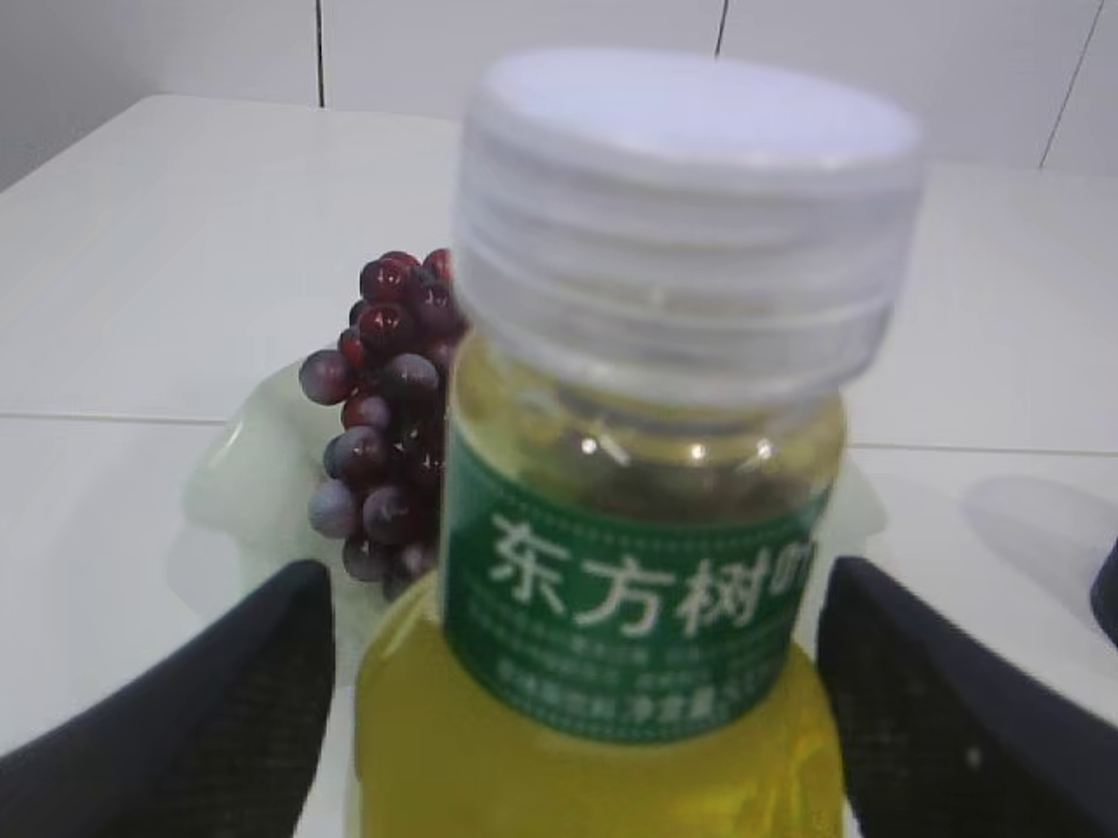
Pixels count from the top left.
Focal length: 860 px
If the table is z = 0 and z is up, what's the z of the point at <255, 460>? 5.0 cm
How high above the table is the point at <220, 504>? 5.1 cm
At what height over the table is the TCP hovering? 13.2 cm
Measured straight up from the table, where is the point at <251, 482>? 4.8 cm
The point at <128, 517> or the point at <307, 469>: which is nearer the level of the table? the point at <128, 517>
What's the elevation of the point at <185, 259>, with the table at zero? 0.0 cm
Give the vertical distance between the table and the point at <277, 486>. 4.4 cm
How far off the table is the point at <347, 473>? 5.3 cm
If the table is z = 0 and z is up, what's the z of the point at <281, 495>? 4.2 cm
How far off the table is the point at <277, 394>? 5.6 cm
